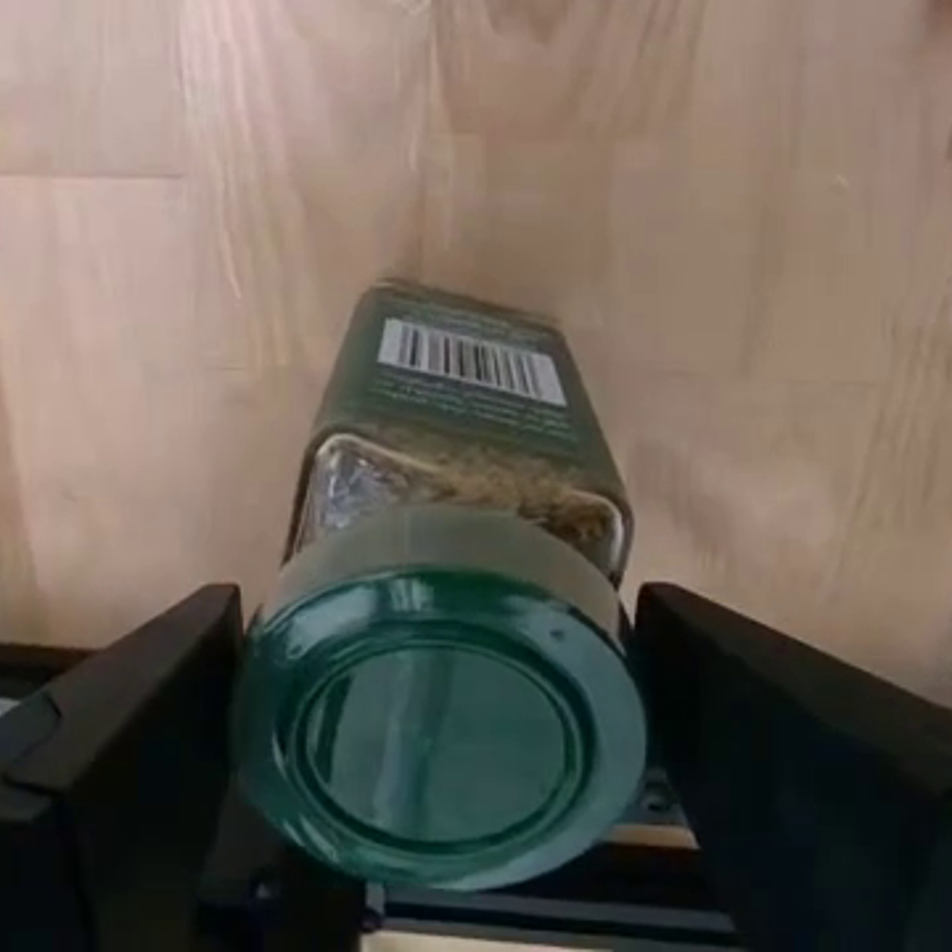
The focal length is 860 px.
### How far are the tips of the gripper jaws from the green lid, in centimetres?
2.8 centimetres

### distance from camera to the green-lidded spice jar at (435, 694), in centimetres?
8.5 centimetres

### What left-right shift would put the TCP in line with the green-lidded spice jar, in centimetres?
left by 0.2 centimetres

